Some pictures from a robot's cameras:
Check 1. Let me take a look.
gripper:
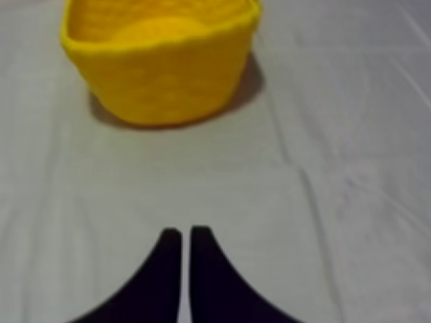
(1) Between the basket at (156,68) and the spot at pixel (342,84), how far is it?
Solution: 0.21 m.
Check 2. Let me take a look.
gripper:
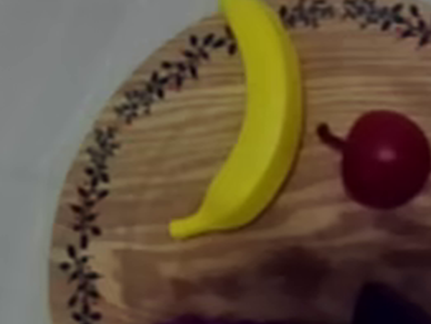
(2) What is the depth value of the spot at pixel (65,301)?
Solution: 0.37 m.
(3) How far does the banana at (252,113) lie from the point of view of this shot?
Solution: 0.34 m.
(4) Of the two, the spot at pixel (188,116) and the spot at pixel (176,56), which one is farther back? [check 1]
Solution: The spot at pixel (188,116).
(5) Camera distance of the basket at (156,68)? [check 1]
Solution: 0.33 m.
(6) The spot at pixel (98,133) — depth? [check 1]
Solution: 0.39 m.
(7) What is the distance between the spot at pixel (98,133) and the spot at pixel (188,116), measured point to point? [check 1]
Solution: 0.09 m.
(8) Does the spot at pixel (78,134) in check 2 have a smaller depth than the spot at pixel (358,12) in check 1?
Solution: Yes.
